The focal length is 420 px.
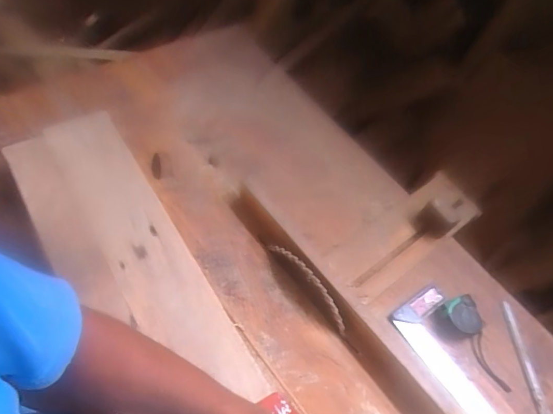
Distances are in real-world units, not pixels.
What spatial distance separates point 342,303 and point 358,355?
0.10 metres

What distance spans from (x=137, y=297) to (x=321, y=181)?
0.49 metres

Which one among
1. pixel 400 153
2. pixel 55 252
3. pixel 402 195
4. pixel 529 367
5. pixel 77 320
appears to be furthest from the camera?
pixel 400 153

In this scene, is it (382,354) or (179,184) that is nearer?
(382,354)

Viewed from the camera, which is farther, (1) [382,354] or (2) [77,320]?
(1) [382,354]

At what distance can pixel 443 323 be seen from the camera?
30.00 inches

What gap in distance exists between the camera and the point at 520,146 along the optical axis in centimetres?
158.4

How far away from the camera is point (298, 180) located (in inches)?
37.57

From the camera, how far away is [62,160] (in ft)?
2.51

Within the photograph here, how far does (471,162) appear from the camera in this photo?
1.66 m

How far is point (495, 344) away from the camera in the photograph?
75.2cm

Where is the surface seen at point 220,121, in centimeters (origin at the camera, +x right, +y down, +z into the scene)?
(-13.5, -20.7, 100.6)

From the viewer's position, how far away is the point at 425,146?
173.7cm

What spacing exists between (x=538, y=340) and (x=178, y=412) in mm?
698

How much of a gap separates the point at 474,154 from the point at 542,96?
301 millimetres

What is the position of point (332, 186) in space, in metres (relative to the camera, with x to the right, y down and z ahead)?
(0.127, -0.046, 0.938)

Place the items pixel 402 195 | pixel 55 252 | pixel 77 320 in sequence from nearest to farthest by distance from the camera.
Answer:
pixel 77 320 < pixel 55 252 < pixel 402 195

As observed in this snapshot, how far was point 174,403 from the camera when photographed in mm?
383

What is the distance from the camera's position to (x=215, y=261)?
78.0 centimetres

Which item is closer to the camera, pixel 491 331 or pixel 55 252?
pixel 55 252

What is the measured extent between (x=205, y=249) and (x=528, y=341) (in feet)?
2.05

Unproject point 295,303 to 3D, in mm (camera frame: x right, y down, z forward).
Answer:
(35, 176, 753)

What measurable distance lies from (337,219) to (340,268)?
0.14 metres
